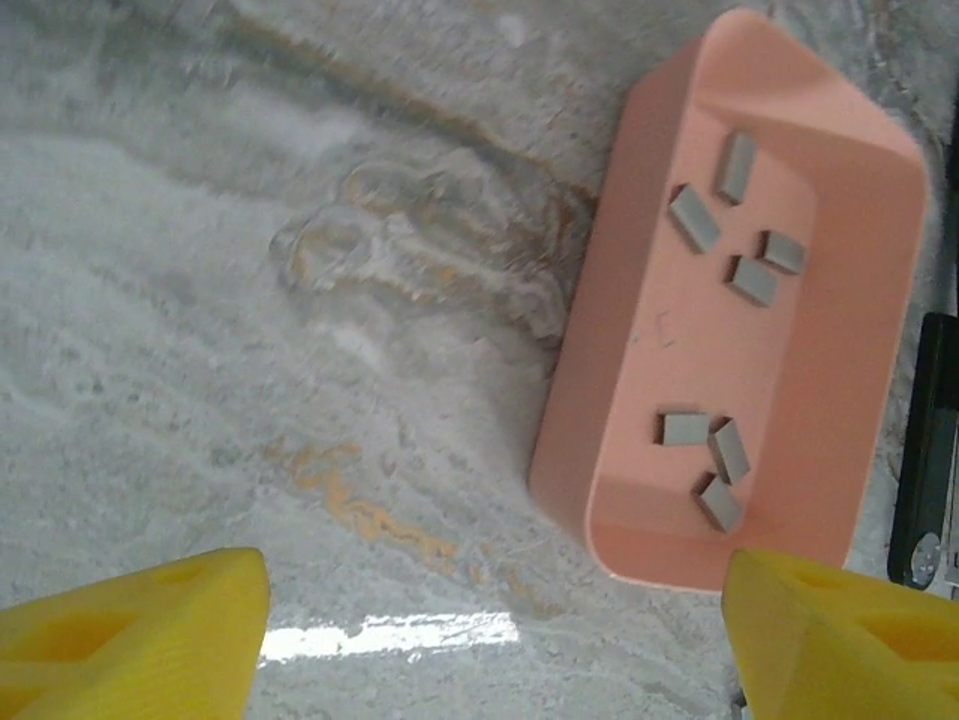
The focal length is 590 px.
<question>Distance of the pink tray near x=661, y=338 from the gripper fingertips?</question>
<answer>15.8 cm</answer>
